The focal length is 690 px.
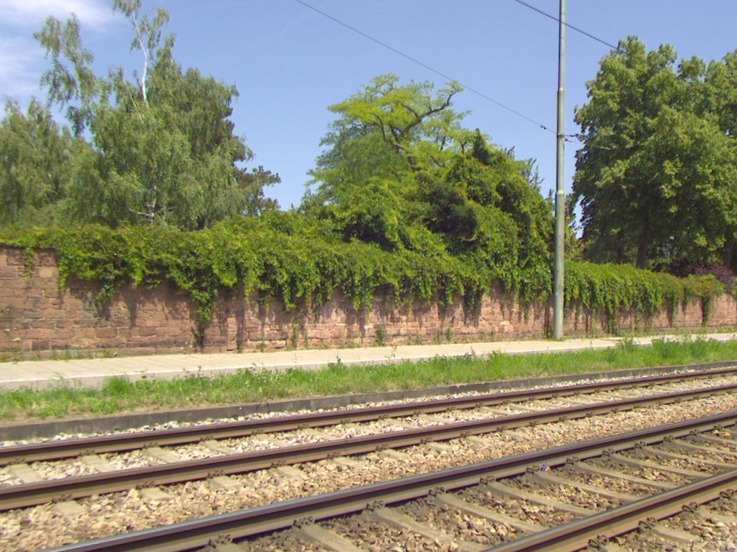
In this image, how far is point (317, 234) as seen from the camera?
61.2 feet

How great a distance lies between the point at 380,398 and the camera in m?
10.3

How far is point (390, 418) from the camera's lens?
911 centimetres

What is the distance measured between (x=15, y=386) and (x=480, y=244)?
1424 cm

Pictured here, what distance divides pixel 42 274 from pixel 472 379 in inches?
319

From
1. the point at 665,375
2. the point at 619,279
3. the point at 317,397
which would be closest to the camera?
the point at 317,397

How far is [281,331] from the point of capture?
16.2m

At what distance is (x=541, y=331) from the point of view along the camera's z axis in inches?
916

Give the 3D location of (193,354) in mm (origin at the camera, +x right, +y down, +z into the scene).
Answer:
(-3679, 1605, 14489)

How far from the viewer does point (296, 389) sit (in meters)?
9.72

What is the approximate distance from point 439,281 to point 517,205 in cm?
448

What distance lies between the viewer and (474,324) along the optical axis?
68.9ft

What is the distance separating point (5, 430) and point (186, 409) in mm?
1990

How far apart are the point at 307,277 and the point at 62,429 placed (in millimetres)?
9207

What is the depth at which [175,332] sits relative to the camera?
47.7 feet

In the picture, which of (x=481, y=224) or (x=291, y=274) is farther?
(x=481, y=224)

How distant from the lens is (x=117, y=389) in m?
8.79

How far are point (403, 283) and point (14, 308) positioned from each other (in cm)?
952

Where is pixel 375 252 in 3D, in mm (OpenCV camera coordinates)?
(191, -589, 18221)

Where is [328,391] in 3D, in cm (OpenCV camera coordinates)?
(-57, 160, 987)

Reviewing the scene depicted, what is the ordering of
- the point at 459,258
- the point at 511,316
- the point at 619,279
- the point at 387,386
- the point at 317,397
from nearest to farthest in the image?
the point at 317,397
the point at 387,386
the point at 459,258
the point at 511,316
the point at 619,279

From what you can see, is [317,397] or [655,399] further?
[655,399]
